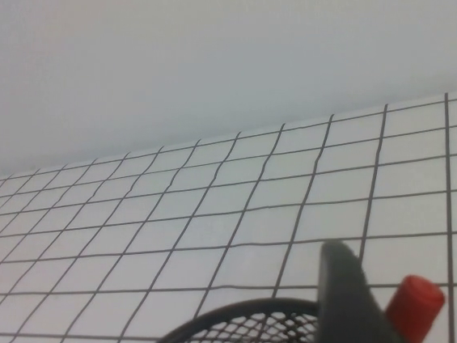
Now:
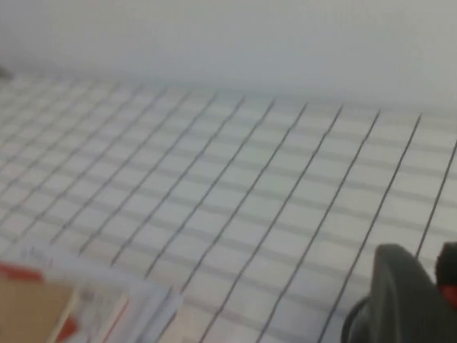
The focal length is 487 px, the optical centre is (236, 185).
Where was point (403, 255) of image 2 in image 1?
on the gripper
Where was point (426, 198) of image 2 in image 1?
[359, 185]
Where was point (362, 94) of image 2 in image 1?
[261, 100]
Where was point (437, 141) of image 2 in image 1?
[360, 126]
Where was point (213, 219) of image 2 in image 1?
[79, 287]
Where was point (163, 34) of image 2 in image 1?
[21, 92]
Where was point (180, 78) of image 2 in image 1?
[56, 144]
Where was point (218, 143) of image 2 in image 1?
[100, 200]
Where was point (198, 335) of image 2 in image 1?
out of view
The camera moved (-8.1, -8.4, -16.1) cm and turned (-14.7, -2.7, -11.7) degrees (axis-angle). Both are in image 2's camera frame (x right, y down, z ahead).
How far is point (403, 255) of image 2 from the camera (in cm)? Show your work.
In image 1: it moves with the camera, so can't triangulate
Estimated depth ≈ 10.4 cm
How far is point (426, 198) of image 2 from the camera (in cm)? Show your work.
In image 1: (359, 185)
Lens distortion: small
Without the rotation = (359, 185) rotated by (14.7, 2.7, 11.7) degrees = (398, 86)
Disparity in y = 86 − 198 = -112 px
Pixels from centre = 86 − 185 = -99 px
Depth = (focal length × move down − pixels from centre × move ahead) / disparity = (487 × (-8.4) − (-99) × (-16.1)) / (-112) = (-4090.8 − 1593.9) / (-112) = -5684.7 / (-112) = 50.8 cm
